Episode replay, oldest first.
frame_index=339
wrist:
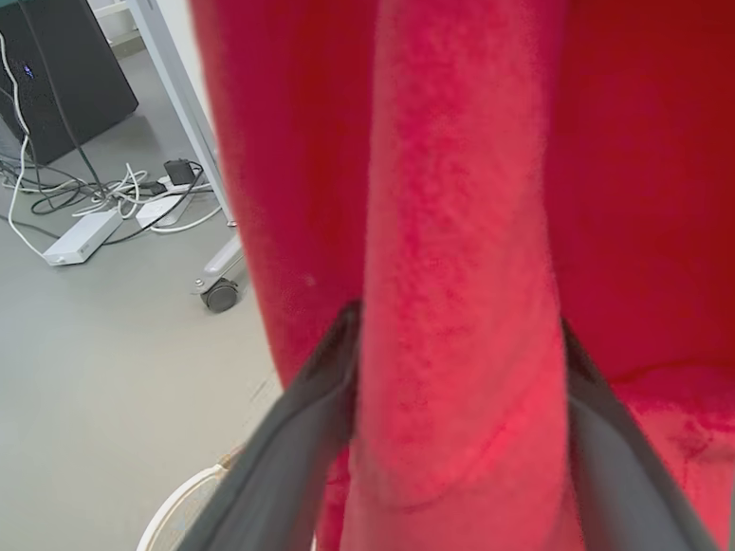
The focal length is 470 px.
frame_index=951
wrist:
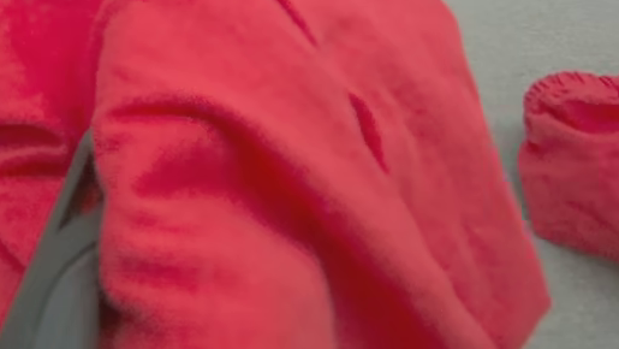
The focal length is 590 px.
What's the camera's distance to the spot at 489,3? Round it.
0.5 metres
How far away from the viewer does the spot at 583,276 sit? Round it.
0.3 metres
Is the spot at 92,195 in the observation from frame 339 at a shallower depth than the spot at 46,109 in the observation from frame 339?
yes
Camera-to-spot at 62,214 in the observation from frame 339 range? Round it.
1.4 metres
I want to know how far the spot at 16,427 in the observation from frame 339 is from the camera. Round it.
0.8 metres
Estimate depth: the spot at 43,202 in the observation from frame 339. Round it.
1.5 metres
